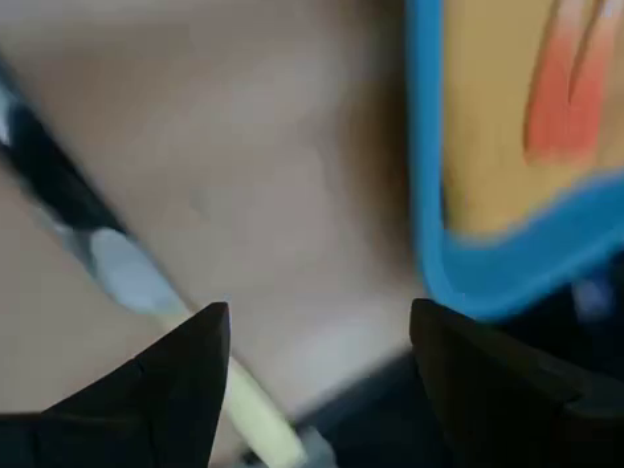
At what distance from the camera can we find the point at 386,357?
0.25 m

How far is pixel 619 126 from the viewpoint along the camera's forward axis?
0.757 ft

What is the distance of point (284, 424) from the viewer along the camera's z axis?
0.708 ft

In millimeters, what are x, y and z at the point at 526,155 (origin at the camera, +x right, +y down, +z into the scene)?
(98, -36, 205)

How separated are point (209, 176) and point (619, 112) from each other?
20.6cm

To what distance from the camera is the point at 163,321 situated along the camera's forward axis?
0.17m

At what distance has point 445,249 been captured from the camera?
21.4cm

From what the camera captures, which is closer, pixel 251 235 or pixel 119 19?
pixel 119 19

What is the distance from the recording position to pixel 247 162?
0.16m

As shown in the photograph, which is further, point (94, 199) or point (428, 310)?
point (94, 199)

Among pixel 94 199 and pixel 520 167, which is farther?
pixel 520 167

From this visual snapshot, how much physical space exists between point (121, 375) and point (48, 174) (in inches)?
3.46

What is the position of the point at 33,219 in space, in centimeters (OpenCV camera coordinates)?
(-8.9, -0.5, 12.9)

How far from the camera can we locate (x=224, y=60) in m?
0.14

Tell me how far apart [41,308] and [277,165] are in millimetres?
100

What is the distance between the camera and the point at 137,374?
6.6 cm

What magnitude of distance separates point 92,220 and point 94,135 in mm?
28

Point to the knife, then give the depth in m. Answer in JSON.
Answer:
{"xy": [117, 267], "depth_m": 0.149}
